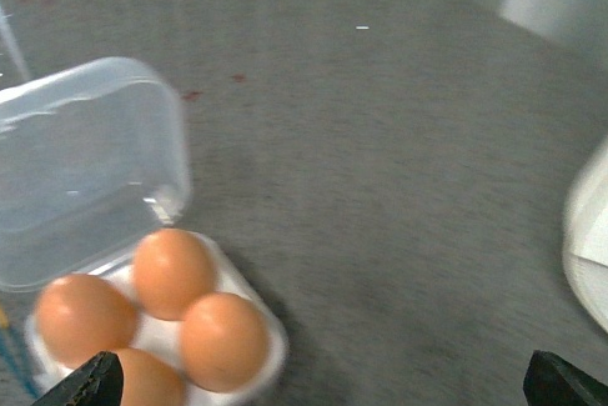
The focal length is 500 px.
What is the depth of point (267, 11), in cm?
51.7
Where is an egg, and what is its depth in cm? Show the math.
Pixel: (221, 330)
Opposite edges: (223, 292), (223, 391)
Size in the image = 391 - 292 = 99 px
Actual size ≈ 4.3 cm
Distance from the camera = focal length × actual size / size in the image = 500 × 4.3 / 99 = 21.7 cm
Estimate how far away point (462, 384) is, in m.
0.25
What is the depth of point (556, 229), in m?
0.32
